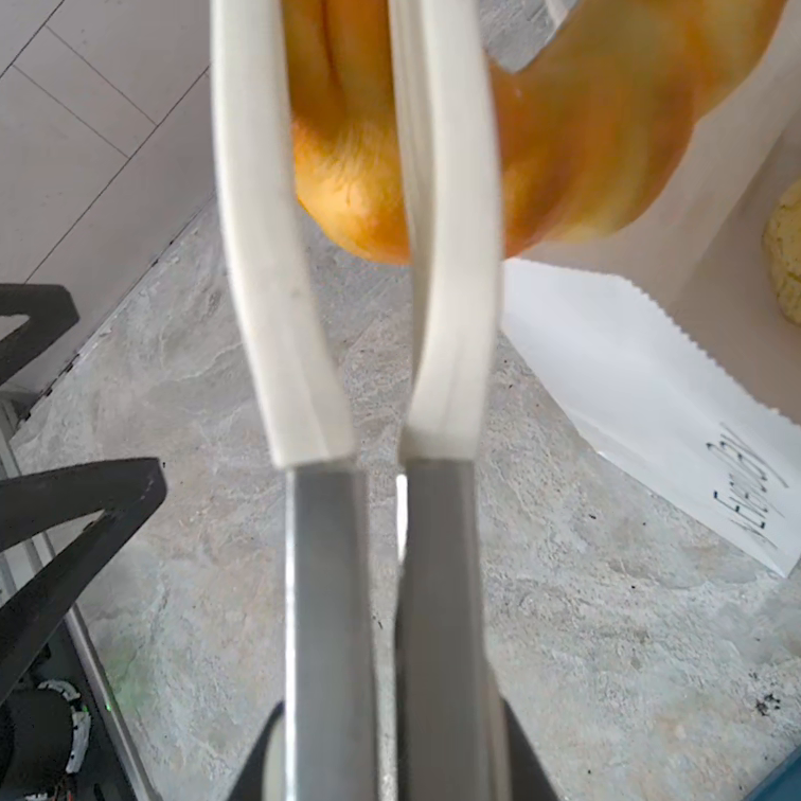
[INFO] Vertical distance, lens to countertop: 42.8 cm
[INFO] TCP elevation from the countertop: 33.3 cm
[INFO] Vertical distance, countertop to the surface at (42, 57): 15.1 cm
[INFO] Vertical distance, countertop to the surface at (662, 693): 0.0 cm
